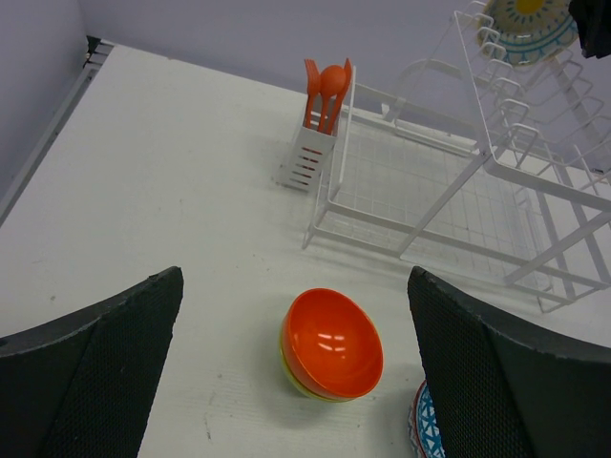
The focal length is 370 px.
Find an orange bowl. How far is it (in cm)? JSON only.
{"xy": [331, 345], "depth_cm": 39.6}
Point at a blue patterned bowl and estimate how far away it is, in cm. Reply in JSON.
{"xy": [536, 29], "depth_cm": 48.2}
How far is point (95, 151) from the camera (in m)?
0.509
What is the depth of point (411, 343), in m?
0.471
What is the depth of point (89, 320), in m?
0.095
